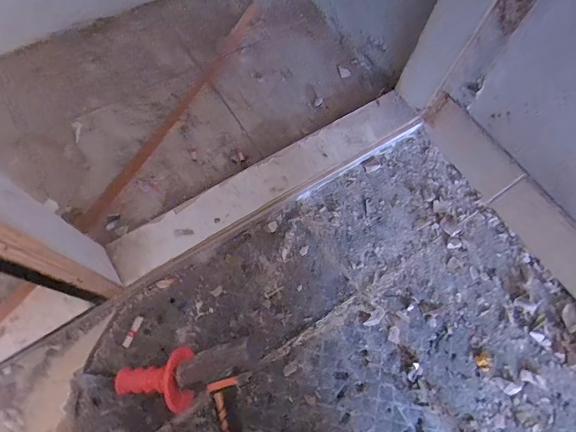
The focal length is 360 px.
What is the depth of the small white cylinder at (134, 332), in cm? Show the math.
Edges: (141, 316), (124, 347)
Actual size ≈ 5.4 cm
Size in pixels = sqrt((141 - 124)^2 + (347 - 316)^2) = 35 px
Distance from the camera = focal length * actual size / size in pixels = 360 * 5.4 / 35 = 55.5 cm
